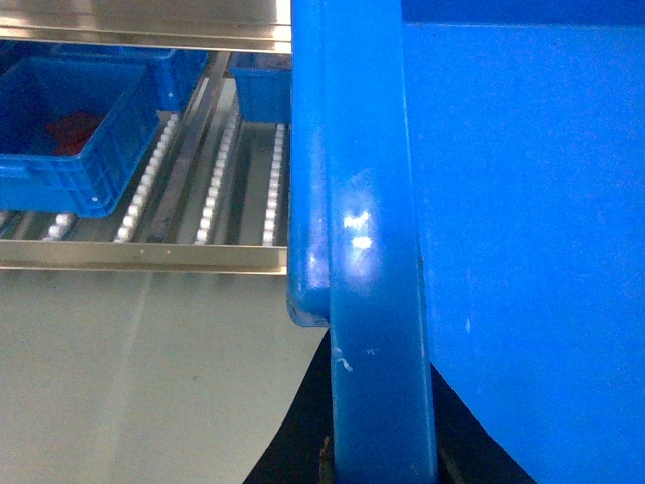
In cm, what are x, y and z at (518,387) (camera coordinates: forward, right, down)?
(20.7, 9.5, 7.0)

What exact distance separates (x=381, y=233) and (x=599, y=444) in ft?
0.706

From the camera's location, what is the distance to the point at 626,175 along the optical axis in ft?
0.811

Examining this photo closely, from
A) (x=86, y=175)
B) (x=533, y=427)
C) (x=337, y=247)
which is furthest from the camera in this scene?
(x=86, y=175)

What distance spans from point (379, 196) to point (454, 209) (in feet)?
0.586

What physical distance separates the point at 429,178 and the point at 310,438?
0.659 feet

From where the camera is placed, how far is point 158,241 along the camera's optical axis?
87.1 centimetres

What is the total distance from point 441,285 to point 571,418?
9.4 cm

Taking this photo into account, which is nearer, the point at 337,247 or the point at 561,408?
the point at 337,247

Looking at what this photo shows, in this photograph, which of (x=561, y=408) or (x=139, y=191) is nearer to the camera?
(x=561, y=408)

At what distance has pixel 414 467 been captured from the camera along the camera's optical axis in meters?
0.061

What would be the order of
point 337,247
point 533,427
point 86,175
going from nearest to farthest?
1. point 337,247
2. point 533,427
3. point 86,175

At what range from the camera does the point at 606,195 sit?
9.57 inches

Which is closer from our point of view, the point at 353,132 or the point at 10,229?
the point at 353,132

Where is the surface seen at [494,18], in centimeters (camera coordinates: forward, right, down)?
(26.7, 10.7, -15.4)

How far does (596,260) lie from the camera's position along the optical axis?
0.234m

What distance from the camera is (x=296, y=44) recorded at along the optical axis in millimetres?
77

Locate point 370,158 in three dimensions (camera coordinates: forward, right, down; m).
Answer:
(0.070, 0.007, -0.016)

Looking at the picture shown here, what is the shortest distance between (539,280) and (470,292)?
41mm

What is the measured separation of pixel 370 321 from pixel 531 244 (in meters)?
0.200

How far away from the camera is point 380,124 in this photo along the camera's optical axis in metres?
0.071

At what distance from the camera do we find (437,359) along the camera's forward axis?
0.213m

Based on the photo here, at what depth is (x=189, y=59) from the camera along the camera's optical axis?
44.19 inches
